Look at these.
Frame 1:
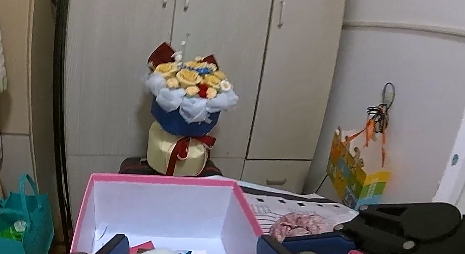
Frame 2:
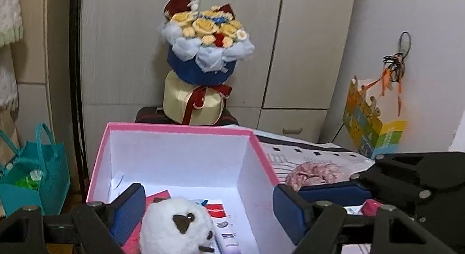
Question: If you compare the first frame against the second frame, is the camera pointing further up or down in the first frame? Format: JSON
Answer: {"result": "up"}

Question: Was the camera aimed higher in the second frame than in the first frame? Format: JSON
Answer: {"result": "no"}

